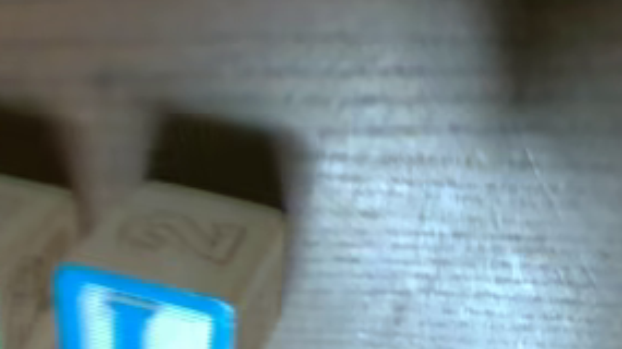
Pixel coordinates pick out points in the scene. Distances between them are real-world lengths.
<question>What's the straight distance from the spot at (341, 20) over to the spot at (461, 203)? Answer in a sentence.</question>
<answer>A straight line from the spot at (341, 20) to the spot at (461, 203) would be 3.9 cm long.</answer>
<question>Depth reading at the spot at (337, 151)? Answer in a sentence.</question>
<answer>The distance from the camera to the spot at (337, 151) is 13.2 cm.</answer>
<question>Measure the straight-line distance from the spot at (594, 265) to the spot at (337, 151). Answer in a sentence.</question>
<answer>Between the spot at (594, 265) and the spot at (337, 151), the distance is 5.3 cm.</answer>
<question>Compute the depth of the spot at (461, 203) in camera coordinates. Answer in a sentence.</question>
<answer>The range from the camera to the spot at (461, 203) is 12.9 cm.</answer>
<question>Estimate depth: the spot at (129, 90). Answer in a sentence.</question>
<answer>The spot at (129, 90) is at a depth of 13.8 cm.</answer>
